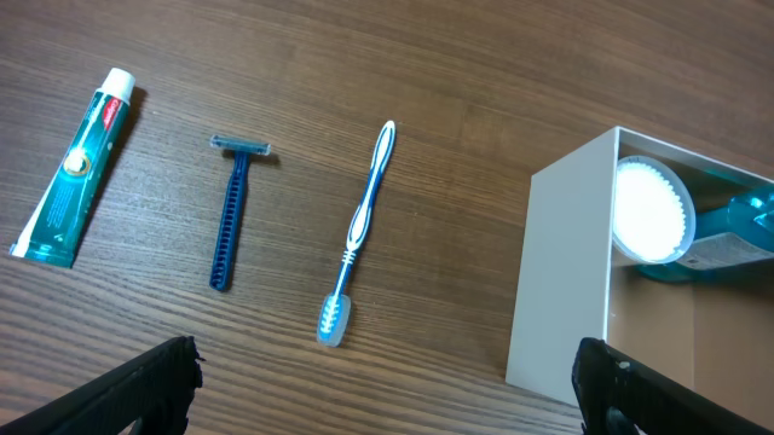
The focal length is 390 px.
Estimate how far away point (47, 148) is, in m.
0.279
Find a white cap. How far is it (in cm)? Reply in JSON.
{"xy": [119, 82], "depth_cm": 28.1}
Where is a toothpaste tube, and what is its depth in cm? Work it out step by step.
Position in the image: (46, 243)
Endpoints: (38, 260), (134, 85)
Apparent span = √((134 − 38)² + (260 − 85)²) = 200 px
Actual span ≈ 13.8 cm
Distance from the camera = focal length × actual span / apparent span = 390 × 13.8 / 200 = 26.9 cm
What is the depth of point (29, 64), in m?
0.289
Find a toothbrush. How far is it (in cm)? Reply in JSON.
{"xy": [336, 303], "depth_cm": 27.7}
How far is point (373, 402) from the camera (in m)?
0.287
